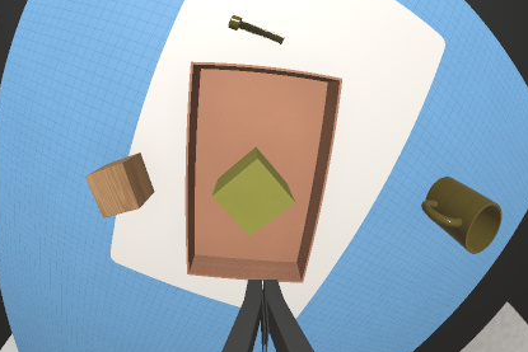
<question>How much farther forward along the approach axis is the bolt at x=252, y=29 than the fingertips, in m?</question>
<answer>0.160 m</answer>
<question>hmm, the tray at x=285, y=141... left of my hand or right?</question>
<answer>right</answer>
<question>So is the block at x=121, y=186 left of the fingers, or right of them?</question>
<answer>left</answer>
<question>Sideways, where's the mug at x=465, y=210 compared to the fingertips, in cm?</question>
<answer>right 24.6 cm</answer>
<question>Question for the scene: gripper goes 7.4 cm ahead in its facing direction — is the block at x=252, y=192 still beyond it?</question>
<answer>yes</answer>
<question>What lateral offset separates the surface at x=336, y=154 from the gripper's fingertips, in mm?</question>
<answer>right 95 mm</answer>
